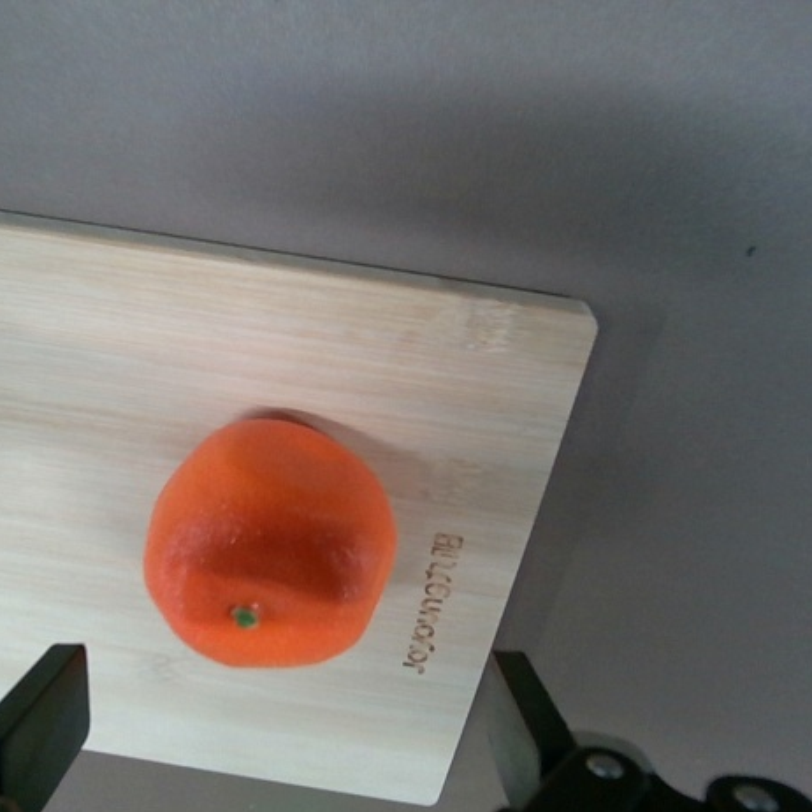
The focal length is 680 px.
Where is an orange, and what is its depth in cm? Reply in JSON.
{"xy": [269, 552], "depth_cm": 18.0}
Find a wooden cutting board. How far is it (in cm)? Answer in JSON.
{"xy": [4, 378], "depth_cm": 22.2}
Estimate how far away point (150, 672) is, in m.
0.286
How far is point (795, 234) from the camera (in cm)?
19.4
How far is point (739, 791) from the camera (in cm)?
9.7
